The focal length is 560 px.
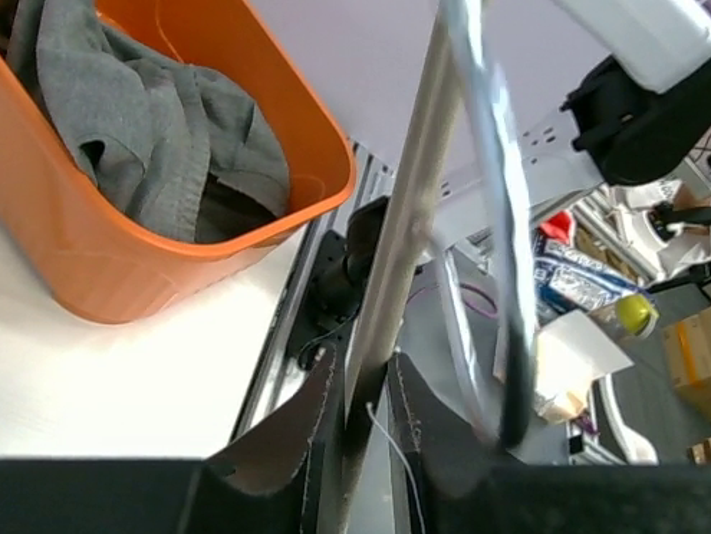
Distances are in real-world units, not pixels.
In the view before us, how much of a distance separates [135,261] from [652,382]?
12.461ft

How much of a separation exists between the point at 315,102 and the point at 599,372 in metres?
0.575

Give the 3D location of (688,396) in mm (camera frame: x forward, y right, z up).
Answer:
(3665, 2268, -883)

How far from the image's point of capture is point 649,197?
148.4cm

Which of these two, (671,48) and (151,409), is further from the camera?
(151,409)

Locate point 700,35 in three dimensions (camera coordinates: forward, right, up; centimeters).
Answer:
(37.7, 23.5, 15.8)

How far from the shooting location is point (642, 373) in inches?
135.90

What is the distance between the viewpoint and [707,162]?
0.945 meters

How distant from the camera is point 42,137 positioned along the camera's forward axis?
1.163 feet

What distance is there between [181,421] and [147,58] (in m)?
0.329

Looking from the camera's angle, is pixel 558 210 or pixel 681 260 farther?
pixel 681 260

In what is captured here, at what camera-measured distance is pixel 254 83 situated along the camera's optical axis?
23.21 inches

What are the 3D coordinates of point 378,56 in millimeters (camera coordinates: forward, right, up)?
(782, 32, 289)

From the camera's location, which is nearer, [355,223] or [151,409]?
[151,409]

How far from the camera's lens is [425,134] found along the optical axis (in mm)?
131

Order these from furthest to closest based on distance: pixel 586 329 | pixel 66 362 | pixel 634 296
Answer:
pixel 634 296, pixel 586 329, pixel 66 362

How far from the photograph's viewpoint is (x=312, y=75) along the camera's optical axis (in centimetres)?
82.0

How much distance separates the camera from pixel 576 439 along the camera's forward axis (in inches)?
33.54

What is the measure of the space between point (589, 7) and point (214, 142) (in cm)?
35.8

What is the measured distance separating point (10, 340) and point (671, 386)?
406.8 cm

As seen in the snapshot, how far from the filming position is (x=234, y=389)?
1.763 ft

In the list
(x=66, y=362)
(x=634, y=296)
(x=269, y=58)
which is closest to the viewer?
(x=66, y=362)

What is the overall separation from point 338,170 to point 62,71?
25.7 cm
